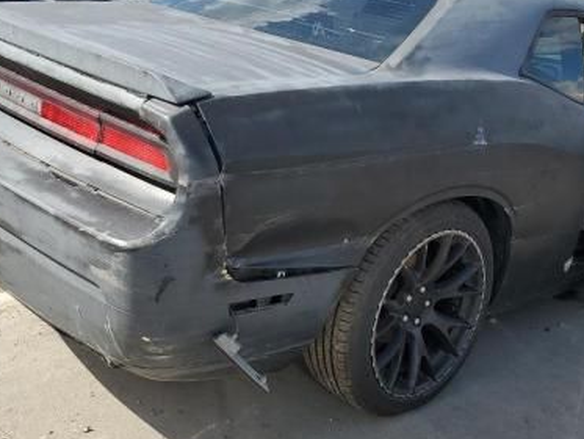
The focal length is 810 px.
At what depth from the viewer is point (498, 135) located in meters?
2.90

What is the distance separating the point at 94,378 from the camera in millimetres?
3050

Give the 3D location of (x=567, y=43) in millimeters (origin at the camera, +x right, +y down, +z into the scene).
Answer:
(1171, -748, 3377)

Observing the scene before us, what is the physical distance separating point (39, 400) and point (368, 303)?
1222mm

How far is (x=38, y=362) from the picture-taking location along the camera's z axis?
3.12 m

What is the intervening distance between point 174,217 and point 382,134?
0.76m

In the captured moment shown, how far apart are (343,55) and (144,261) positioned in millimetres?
1171

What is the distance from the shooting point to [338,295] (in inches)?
98.9

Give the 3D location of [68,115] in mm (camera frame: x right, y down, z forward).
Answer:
(-678, -316, 2480)

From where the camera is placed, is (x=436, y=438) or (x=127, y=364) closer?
(x=127, y=364)

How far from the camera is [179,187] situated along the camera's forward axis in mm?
2080

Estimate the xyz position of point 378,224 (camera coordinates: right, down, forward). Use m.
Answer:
(0.27, 0.02, 2.53)

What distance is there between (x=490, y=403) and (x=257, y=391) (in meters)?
0.91

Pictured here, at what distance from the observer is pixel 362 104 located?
2473 millimetres

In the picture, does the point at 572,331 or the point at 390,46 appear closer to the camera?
the point at 390,46

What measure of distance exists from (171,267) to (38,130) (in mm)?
824

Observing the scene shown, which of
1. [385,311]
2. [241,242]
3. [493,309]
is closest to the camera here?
[241,242]

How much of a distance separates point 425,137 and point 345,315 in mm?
634

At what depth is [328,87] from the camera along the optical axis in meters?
2.43

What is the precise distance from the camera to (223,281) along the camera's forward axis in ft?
7.18

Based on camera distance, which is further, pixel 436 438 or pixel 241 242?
pixel 436 438

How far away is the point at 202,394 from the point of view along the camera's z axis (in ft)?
9.89

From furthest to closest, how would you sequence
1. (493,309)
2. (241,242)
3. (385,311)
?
(493,309) → (385,311) → (241,242)
